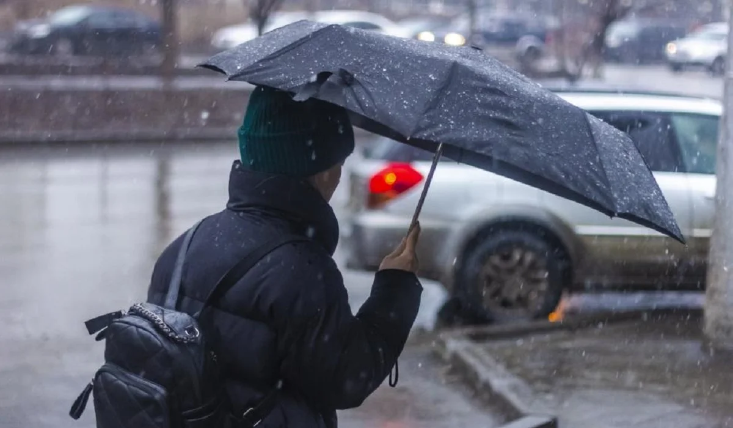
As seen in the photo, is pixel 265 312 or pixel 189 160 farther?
pixel 189 160

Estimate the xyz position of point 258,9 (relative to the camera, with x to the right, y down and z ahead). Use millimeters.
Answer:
(-2128, -4011, 21766)

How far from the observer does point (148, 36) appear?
102ft

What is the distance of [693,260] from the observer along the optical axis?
810cm

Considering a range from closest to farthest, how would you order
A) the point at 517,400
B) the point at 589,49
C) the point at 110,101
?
the point at 517,400
the point at 110,101
the point at 589,49

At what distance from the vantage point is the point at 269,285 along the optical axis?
7.82 ft

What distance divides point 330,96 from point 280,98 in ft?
0.56

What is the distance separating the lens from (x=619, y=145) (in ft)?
9.74

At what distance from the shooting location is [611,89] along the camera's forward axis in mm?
8562

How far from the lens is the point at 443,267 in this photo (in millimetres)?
7953

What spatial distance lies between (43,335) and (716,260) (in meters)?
4.49

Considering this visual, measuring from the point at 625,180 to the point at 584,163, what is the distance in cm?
17

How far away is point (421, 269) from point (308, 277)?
5485 millimetres

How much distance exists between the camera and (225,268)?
8.04ft

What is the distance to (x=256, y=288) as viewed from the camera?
2.39m

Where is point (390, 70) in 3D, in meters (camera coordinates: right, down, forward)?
(0.06, -0.34, 2.61)

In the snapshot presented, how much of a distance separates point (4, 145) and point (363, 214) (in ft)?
42.0

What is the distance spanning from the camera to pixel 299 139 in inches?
99.6

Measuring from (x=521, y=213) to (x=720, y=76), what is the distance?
31223 millimetres

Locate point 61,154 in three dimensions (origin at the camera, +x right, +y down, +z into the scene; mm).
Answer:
(-5108, -987, 18562)

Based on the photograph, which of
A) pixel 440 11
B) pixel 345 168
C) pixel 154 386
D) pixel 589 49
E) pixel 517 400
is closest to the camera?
pixel 154 386

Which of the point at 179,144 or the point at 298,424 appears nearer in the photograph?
the point at 298,424
